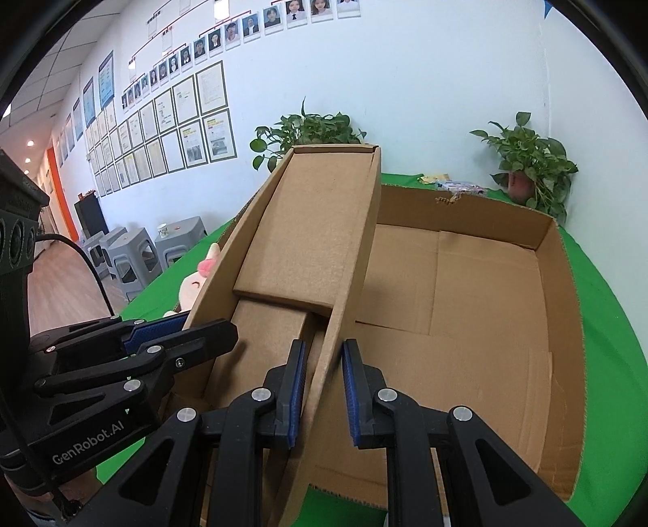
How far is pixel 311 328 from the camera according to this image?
0.139 m

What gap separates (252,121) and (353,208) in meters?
1.303

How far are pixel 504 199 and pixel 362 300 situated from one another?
3.020 ft

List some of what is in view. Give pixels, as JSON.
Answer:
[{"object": "big tray", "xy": [559, 308]}]

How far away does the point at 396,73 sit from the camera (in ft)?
2.399

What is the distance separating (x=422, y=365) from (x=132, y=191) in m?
2.729

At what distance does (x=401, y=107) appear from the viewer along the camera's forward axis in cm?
82.6

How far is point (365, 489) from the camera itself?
16.3 cm

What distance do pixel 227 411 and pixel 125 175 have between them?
2.789 metres

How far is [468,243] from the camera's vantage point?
32.5 cm

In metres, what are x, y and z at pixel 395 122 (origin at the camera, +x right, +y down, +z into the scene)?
(0.308, -0.689, 0.880)

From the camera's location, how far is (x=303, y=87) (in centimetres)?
90.1

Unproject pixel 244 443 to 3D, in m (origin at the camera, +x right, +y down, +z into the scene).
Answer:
(-0.021, 0.043, 0.053)

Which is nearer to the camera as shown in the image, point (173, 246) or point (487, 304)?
point (487, 304)

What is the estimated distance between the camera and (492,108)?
65.7 centimetres

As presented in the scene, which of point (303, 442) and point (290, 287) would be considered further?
point (290, 287)

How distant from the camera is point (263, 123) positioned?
1081 mm

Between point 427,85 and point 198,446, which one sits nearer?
point 198,446
